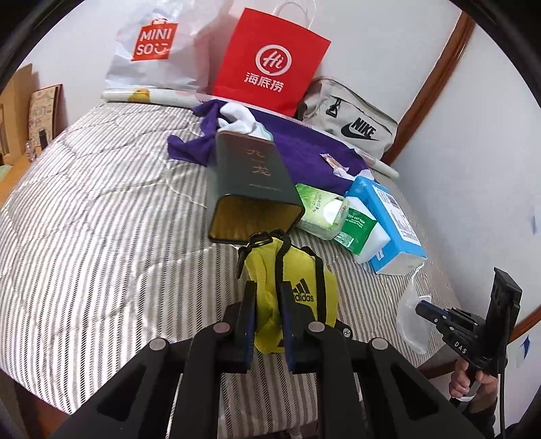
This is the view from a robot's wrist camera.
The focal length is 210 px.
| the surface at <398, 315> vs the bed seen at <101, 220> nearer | The bed seen at <101, 220> |
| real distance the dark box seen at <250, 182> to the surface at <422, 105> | 87.3 cm |
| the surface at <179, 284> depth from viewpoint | 15.7 cm |
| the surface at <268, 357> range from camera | 14.7 cm |
